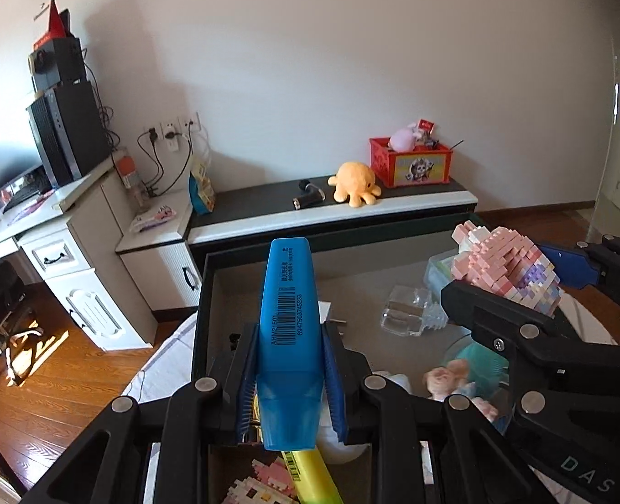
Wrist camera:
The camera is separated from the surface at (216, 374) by 8.2 centimeters.
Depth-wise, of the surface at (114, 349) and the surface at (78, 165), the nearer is the surface at (78, 165).
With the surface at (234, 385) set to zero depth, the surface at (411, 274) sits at 20.4 centimeters.
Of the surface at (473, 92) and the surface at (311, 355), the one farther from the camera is the surface at (473, 92).
